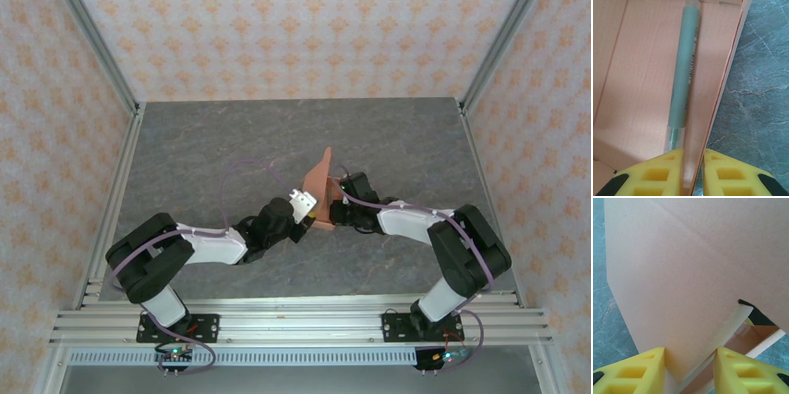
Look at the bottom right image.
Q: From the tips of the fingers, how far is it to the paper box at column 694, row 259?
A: 5.6 centimeters
